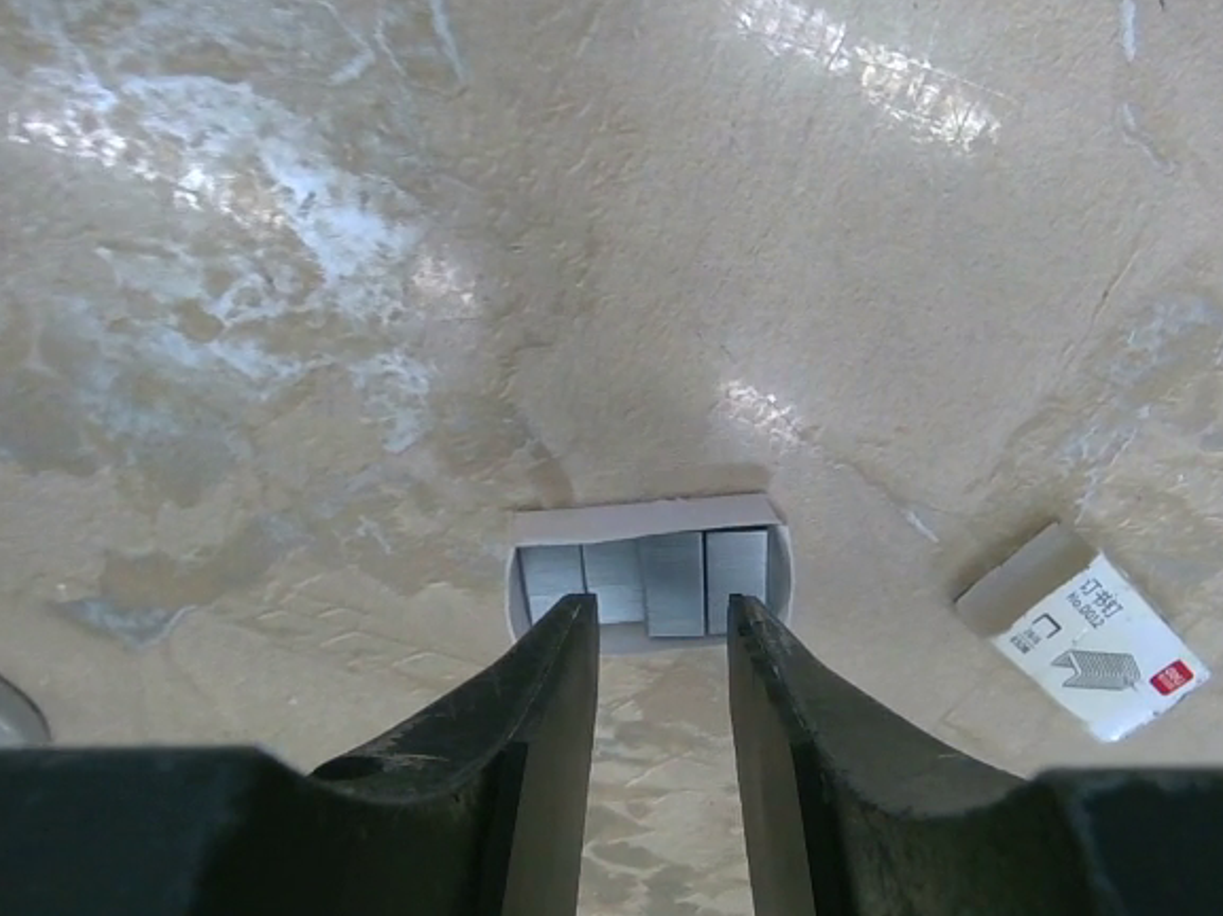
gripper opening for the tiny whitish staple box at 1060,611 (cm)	3
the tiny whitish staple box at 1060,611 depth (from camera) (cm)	18
